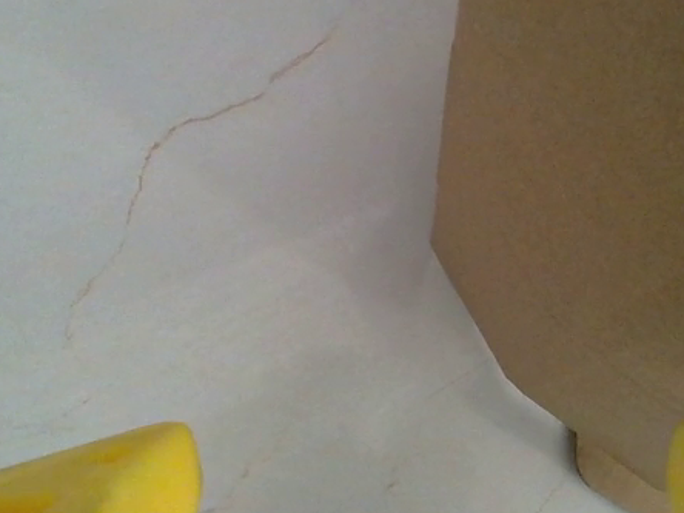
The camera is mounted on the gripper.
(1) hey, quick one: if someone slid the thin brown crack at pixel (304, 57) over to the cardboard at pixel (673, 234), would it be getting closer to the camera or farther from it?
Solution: Closer
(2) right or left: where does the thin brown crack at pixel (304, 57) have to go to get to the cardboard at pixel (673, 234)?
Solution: Right
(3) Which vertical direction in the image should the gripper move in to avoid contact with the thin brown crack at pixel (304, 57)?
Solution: Down
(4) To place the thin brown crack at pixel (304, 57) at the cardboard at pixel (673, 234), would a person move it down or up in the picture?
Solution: Down
